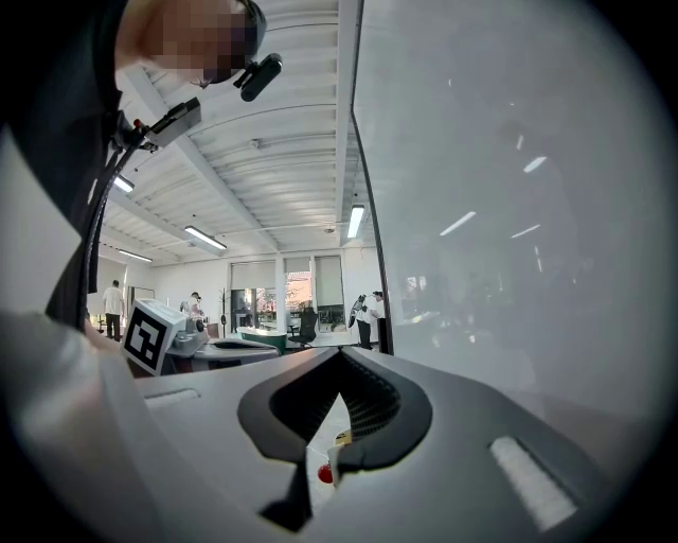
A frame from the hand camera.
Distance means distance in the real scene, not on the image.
The point at (321, 300) and the point at (325, 200) are 7.3 feet apart.
Looking at the point at (329, 198) and the point at (208, 258), the one further back is the point at (208, 258).
The Euclidean distance from the point at (208, 258) to the point at (298, 179) measures 11.4 feet.
The depth at the point at (325, 200) is 7.7 feet.
